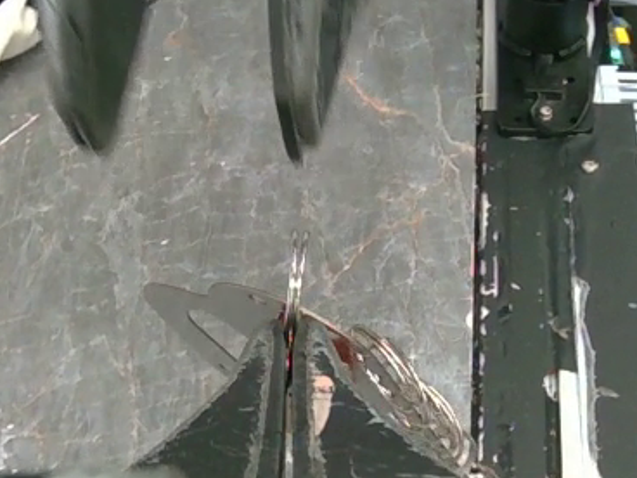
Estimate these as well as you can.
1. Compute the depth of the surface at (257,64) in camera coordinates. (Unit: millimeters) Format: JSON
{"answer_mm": 637}
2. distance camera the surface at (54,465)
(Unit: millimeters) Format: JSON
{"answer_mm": 473}
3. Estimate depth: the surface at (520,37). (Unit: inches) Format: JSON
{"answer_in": 22.8}
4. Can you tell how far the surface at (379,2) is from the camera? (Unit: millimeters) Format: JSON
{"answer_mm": 661}
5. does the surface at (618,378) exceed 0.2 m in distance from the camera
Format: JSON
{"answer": true}
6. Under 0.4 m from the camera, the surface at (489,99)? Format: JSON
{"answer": false}
